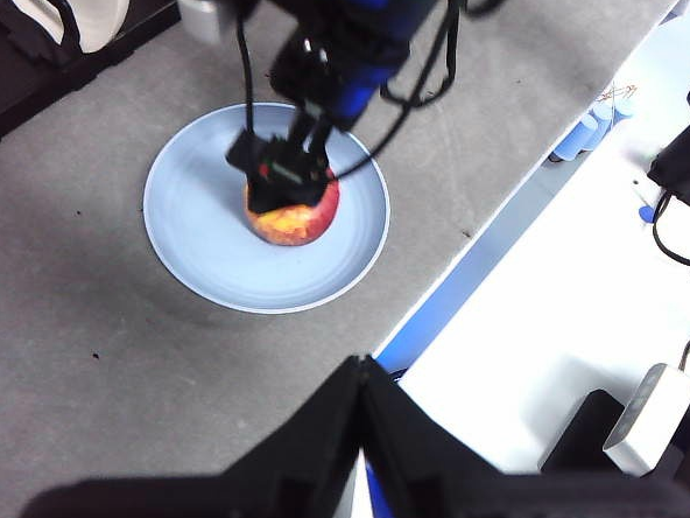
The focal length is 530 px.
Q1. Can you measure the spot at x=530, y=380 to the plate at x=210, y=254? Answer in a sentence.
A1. The distance separating the spot at x=530, y=380 and the plate at x=210, y=254 is roughly 11.1 in.

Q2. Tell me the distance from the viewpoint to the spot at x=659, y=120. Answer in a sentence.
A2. Along the camera's viewing axis, the spot at x=659, y=120 is 22.0 in out.

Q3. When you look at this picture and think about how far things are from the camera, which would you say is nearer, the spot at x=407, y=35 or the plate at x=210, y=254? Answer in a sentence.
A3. Of the spot at x=407, y=35 and the plate at x=210, y=254, the lower depth value goes to the spot at x=407, y=35.

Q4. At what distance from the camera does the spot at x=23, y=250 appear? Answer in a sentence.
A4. Seen from the camera, the spot at x=23, y=250 lies at a depth of 16.9 in.

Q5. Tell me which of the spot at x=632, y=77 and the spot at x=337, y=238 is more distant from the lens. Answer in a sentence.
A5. Of the spot at x=632, y=77 and the spot at x=337, y=238, the camera is farther from the spot at x=632, y=77.

